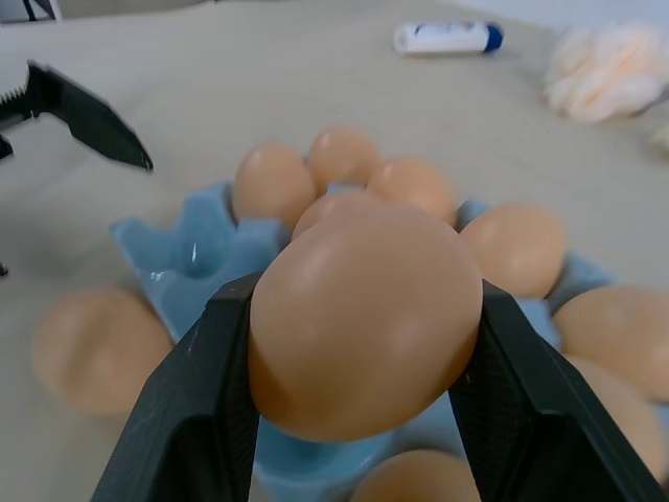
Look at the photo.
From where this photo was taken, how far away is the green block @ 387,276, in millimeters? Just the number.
Not in the image.
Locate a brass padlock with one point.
Not in this picture.
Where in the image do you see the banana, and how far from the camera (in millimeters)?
Not in view.
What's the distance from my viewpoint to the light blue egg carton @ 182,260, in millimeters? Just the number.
210
